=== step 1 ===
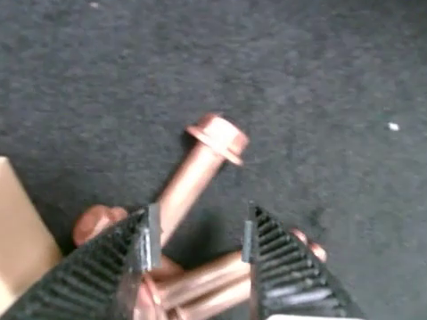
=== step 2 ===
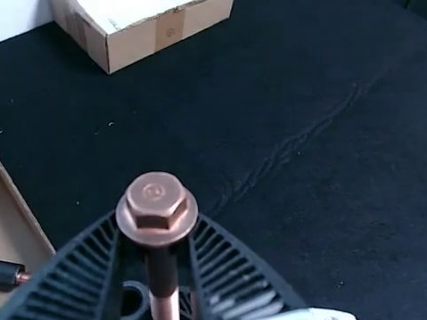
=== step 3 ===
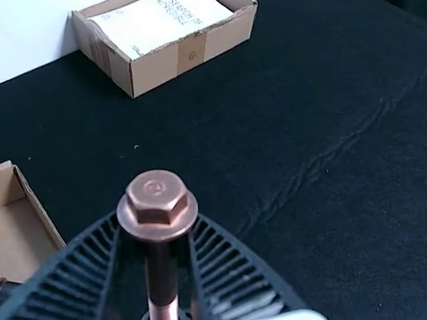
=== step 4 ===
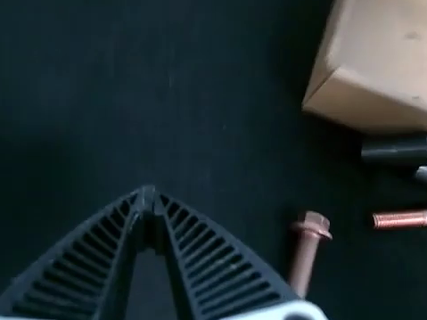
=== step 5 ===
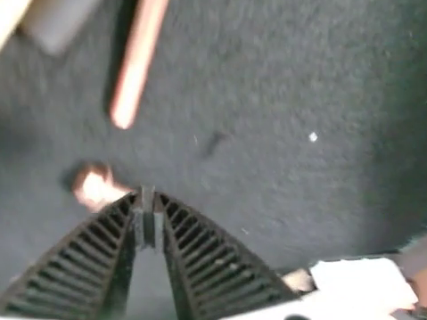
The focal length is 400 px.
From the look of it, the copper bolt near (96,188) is 19 centimeters from the camera.
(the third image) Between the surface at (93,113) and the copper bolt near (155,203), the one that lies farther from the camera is the surface at (93,113).
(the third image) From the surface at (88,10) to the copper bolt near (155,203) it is 48 centimeters.
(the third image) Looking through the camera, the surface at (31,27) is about 50 centimeters away.
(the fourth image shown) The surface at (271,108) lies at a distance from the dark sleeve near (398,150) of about 7 centimeters.
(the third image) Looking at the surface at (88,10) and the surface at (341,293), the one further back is the surface at (88,10).
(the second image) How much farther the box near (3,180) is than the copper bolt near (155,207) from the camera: 26 centimeters.
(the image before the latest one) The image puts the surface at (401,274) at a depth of 20 centimeters.
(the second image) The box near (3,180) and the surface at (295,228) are 27 centimeters apart.
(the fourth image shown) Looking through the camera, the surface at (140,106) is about 22 centimeters away.
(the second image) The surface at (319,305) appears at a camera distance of 34 centimeters.
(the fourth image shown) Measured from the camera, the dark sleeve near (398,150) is 21 centimeters away.
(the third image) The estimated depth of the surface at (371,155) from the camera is 44 centimeters.
